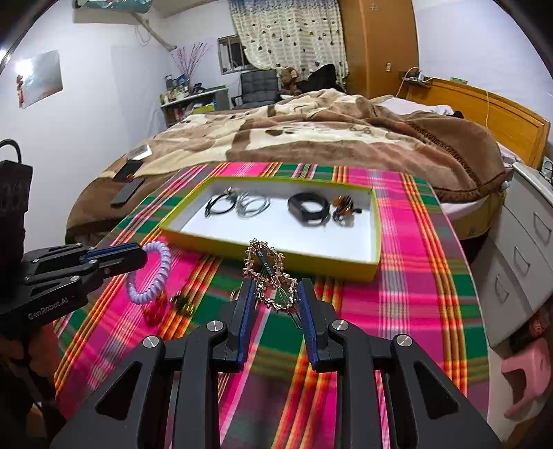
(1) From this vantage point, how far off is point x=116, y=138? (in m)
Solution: 1.373 metres
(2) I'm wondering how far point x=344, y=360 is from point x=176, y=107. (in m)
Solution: 2.830 metres
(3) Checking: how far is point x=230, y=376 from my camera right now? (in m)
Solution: 0.149 metres
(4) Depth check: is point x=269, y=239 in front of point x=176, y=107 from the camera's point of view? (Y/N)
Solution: Y
